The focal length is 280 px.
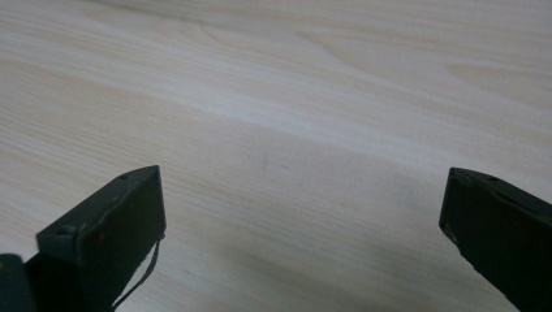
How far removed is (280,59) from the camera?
6.59 inches

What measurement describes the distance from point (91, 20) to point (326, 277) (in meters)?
0.231

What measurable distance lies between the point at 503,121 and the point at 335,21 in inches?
4.23

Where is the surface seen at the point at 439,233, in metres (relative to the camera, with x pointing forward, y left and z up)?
(0.118, -0.069, -0.033)

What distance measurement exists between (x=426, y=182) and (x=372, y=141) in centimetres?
3.0

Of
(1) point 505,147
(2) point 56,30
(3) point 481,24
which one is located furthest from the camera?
(2) point 56,30

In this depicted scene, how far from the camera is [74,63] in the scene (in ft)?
0.604

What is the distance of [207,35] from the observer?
0.598 feet

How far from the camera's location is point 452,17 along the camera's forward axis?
16.8 centimetres

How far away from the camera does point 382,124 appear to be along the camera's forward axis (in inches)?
5.60

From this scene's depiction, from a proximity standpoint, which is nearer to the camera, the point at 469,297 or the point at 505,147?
the point at 469,297

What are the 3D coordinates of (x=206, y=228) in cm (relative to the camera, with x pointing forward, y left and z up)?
(12.8, 3.1, -3.3)

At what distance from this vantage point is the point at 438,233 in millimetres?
118

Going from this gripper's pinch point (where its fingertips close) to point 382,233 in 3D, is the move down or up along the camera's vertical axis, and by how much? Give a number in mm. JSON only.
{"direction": "down", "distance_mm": 27}

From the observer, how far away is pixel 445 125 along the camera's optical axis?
139 mm

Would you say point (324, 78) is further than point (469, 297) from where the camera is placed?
Yes

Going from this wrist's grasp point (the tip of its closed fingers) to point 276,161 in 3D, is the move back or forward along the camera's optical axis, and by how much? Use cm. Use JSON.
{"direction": "forward", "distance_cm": 2.6}

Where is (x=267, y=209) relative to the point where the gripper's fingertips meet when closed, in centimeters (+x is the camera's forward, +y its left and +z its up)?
(1.6, 1.2, -1.8)

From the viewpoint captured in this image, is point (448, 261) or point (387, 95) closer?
point (448, 261)

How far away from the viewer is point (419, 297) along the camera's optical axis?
0.356 feet

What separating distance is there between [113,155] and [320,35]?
0.137 meters

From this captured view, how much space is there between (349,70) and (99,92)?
0.148 meters

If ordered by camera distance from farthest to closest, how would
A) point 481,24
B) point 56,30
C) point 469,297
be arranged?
point 56,30 > point 481,24 > point 469,297

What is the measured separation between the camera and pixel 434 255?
114 mm

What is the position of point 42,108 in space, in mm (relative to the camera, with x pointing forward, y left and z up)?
(169, 141, 28)

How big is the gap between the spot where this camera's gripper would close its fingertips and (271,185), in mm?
25

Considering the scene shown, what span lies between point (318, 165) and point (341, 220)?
2.8 centimetres
